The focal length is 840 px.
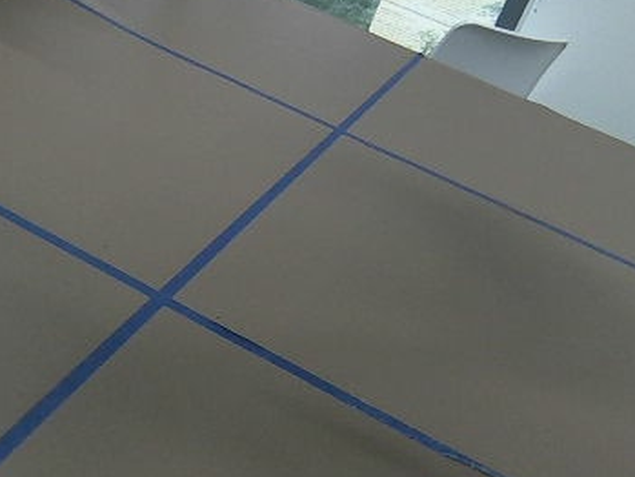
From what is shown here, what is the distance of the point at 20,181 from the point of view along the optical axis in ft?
2.02

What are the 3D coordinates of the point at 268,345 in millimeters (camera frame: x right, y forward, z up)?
(-32, 549, -69)

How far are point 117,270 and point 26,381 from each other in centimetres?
13.0

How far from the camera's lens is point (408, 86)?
109.5 centimetres

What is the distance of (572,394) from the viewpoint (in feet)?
2.04

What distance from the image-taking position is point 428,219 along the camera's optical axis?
79.5 cm

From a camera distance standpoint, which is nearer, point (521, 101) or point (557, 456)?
point (557, 456)

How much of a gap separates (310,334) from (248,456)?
0.437 ft

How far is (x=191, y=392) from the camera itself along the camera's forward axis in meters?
0.49

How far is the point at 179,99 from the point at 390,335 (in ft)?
1.19

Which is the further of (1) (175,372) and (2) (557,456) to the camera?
(2) (557,456)

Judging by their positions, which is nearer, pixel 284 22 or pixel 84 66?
pixel 84 66

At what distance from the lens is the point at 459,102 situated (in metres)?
1.11

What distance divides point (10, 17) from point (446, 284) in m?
0.54

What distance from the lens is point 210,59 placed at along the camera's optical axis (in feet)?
3.16

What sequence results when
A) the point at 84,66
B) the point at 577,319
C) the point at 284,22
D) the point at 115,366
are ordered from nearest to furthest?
1. the point at 115,366
2. the point at 577,319
3. the point at 84,66
4. the point at 284,22

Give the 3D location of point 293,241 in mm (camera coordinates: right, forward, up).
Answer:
(-19, 676, -2)

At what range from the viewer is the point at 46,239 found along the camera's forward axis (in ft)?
1.85

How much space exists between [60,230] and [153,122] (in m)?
0.22

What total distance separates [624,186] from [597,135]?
0.525 ft

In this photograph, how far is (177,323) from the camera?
1.760ft

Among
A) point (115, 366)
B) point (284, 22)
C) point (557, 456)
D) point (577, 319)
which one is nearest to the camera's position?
point (115, 366)

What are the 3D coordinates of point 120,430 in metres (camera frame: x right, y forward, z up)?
(-0.105, 0.442, -0.103)
